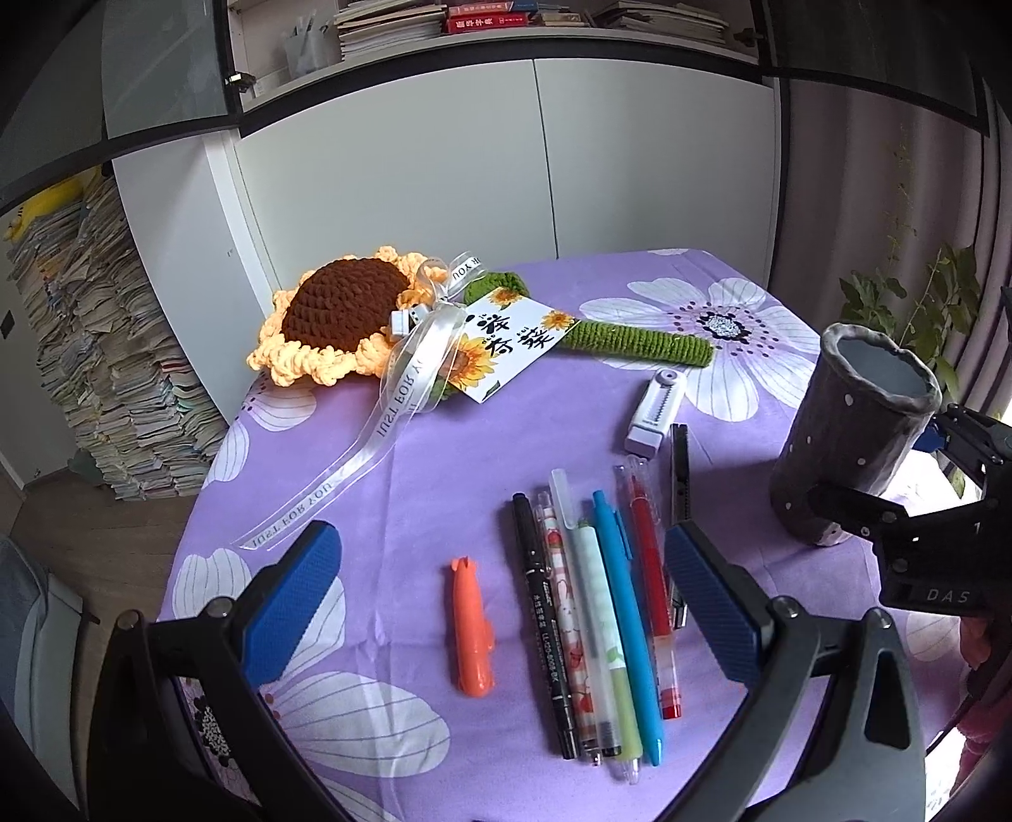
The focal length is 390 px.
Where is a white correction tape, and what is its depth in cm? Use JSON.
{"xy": [655, 421], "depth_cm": 22.3}
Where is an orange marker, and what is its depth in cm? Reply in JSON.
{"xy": [472, 626], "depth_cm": 15.0}
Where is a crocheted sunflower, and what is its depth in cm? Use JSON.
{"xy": [342, 323], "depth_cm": 29.8}
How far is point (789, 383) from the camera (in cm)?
25.0
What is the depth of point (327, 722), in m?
0.12
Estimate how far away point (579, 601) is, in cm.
15.8
